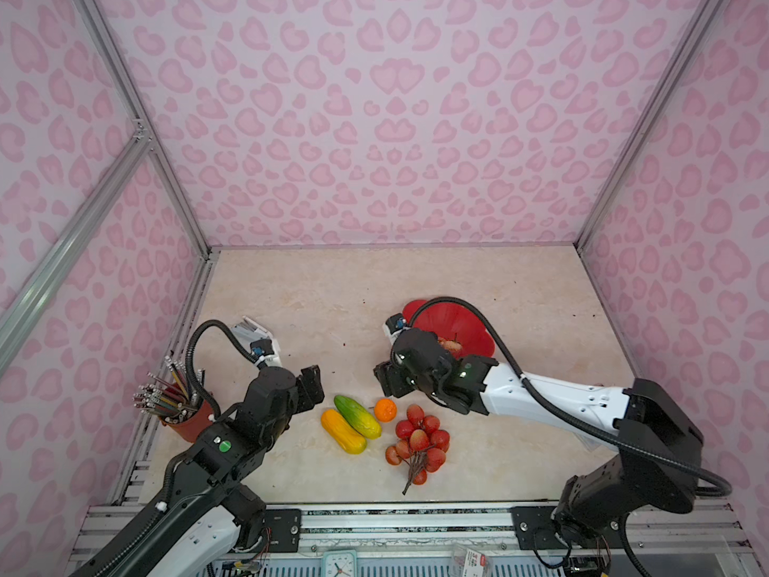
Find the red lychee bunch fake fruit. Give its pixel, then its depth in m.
(421, 444), 0.766 m
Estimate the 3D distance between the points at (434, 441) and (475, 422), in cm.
14.2
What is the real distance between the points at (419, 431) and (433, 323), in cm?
32.8
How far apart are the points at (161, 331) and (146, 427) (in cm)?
24.8
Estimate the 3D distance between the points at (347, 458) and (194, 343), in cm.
45.1
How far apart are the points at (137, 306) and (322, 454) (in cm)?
56.1
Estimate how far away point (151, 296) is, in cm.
100.5
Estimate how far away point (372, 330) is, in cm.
104.1
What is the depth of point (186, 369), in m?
0.540
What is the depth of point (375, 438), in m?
0.841
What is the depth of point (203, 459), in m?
0.523
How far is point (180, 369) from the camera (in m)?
0.807
